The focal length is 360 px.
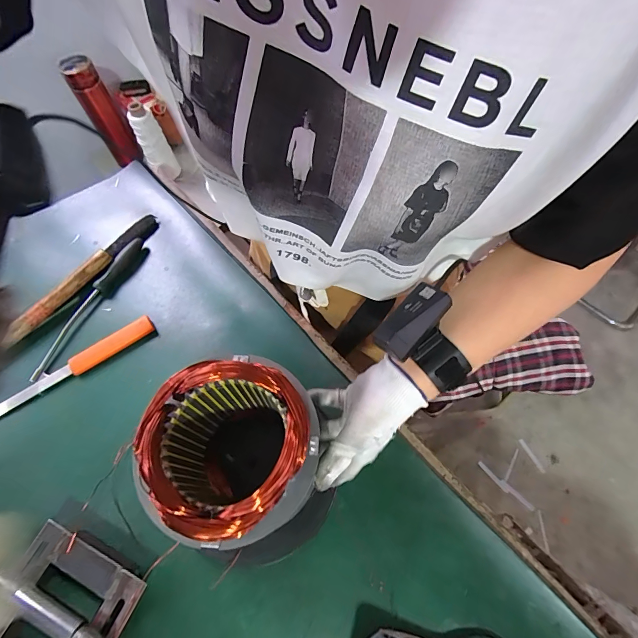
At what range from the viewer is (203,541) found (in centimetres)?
27.3

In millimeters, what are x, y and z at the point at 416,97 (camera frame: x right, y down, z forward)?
(48, -109, 178)

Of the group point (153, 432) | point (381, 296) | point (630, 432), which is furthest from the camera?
point (630, 432)

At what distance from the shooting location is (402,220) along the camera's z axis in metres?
0.213

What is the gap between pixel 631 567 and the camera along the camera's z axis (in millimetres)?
1067

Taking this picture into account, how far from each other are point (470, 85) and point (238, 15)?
113 mm

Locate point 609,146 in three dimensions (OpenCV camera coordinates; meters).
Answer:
(0.153, -0.091, 0.190)

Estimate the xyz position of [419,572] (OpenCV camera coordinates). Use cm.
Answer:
(10.6, 26.7, 38.0)

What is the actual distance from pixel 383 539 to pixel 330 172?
0.378 meters

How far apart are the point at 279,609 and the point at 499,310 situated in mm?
375

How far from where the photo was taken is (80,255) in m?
0.618

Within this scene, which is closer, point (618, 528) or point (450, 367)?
point (450, 367)

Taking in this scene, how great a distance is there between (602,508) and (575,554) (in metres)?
0.172

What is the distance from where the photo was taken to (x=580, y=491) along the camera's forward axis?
3.746ft

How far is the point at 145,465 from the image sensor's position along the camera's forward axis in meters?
0.272

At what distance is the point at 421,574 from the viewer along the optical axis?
379mm

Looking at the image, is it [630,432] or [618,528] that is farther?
[630,432]

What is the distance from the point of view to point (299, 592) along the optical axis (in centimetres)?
38.3

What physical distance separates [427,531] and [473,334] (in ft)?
0.781

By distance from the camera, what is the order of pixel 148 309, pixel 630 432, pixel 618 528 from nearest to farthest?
pixel 148 309, pixel 618 528, pixel 630 432

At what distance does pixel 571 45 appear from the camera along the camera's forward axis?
15.1cm

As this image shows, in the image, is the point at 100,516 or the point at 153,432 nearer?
the point at 153,432

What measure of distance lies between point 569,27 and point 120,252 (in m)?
0.599
